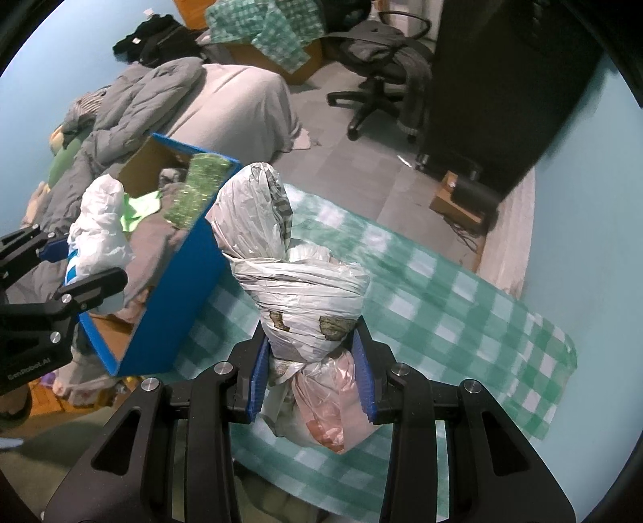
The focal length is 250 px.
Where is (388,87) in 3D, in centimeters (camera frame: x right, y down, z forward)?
(46.6, -105.2, 118.4)

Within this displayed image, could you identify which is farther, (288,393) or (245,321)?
(245,321)

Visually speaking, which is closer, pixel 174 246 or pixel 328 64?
pixel 174 246

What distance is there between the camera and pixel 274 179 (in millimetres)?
101

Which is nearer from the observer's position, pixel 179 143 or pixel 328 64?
pixel 179 143

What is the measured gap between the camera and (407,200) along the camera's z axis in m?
1.09

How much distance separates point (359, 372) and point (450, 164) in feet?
3.78

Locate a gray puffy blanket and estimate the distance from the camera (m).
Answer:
[133, 96], 0.748 m

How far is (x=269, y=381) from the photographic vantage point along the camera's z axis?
3.87 inches

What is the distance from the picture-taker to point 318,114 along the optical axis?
4.388 feet

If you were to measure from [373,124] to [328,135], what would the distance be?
27.8cm

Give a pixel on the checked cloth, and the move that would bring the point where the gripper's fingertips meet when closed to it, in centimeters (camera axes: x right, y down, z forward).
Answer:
(461, 322), offset (19.5, 4.3, 14.3)

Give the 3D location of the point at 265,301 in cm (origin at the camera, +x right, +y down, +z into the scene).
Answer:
(-1.8, 1.6, 9.6)

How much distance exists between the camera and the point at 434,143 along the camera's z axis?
88.5 cm

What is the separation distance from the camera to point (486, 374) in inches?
9.59

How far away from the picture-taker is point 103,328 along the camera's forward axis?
0.881 ft

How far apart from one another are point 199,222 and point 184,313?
0.13 meters

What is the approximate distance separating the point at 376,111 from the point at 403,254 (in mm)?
1351

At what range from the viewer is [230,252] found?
0.11 m
